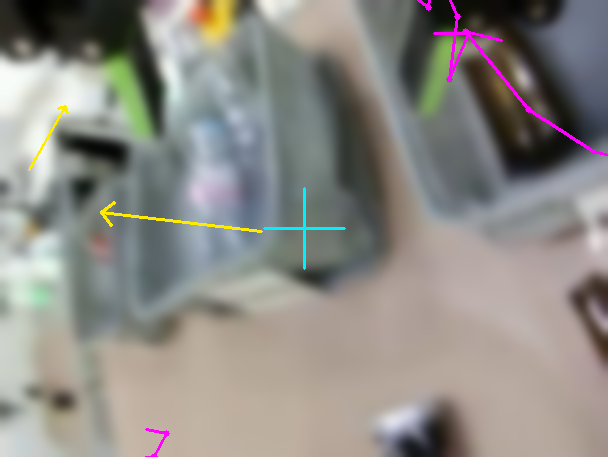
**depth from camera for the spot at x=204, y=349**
55.7 centimeters

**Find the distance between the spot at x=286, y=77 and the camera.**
33.4 centimeters

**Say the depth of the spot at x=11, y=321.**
234.3 centimeters

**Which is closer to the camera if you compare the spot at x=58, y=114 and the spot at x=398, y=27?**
the spot at x=398, y=27

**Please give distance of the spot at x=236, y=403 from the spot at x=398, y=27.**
44.4 centimeters

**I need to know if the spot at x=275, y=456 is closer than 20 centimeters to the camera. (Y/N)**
N

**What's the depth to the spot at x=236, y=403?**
50.7 centimeters

